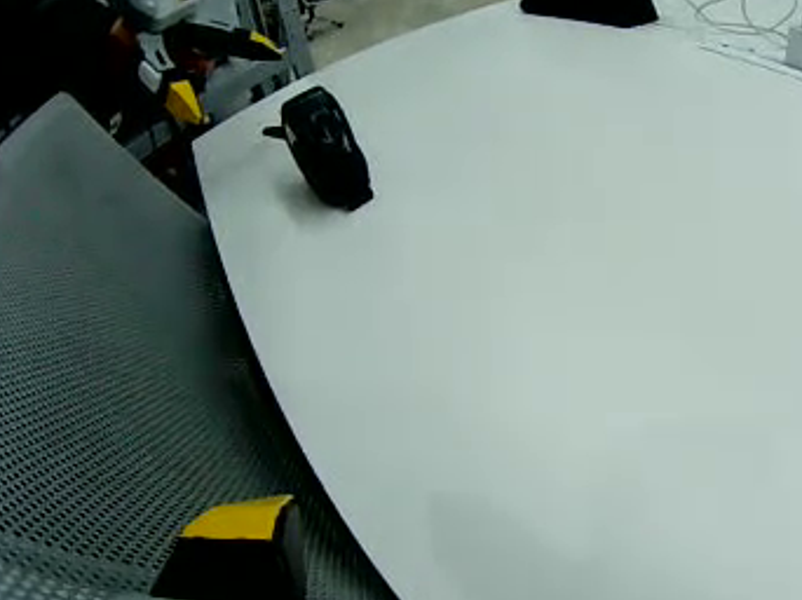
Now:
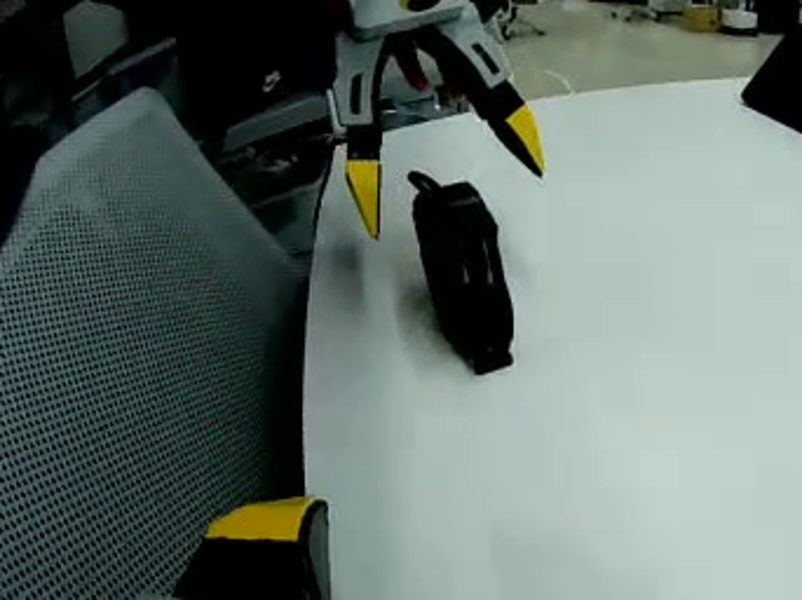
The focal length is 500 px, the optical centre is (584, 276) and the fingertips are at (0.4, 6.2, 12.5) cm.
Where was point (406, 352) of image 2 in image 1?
[290, 219]
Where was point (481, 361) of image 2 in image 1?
[350, 203]
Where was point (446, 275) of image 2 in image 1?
[309, 144]
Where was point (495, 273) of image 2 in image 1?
[349, 138]
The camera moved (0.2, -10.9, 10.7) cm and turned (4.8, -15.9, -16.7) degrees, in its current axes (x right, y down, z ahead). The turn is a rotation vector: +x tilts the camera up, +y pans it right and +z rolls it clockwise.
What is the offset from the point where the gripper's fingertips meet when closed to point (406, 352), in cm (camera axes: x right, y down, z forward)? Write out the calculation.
In image 1: (290, 219)
Lens distortion: too large to triangulate
Depth by eye ≈ 30.0 cm
Right of the camera ≈ -11.3 cm
Down from the camera ≈ 4.9 cm
Offset = (right, down, depth) − fingertips = (-11.3, 4.9, 30.0) − (0.4, 6.2, 12.5) = (-11.7, -1.3, 17.5) cm
Would the fingertips close on that exact spot? no
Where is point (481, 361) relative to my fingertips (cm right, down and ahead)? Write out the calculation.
In image 1: (350, 203)
Lens distortion: too large to triangulate
Depth by eye ≈ 28.4 cm
Right of the camera ≈ -6.0 cm
Down from the camera ≈ 5.0 cm
Offset = (right, down, depth) − fingertips = (-6.0, 5.0, 28.4) − (0.4, 6.2, 12.5) = (-6.4, -1.2, 15.9) cm
Would the fingertips close on that exact spot? no
